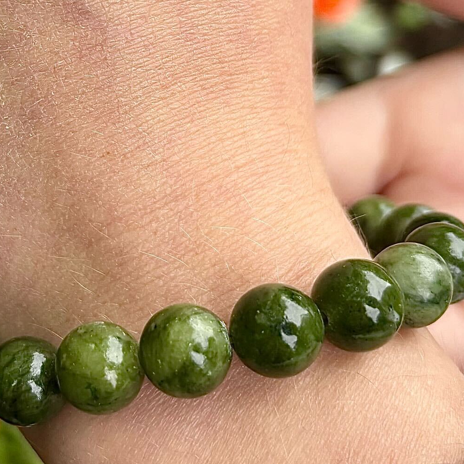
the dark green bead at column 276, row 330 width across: 0.4 inches
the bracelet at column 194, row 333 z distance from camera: 5.2 inches
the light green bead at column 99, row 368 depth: 5.3 inches
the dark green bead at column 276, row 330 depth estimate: 5.2 inches
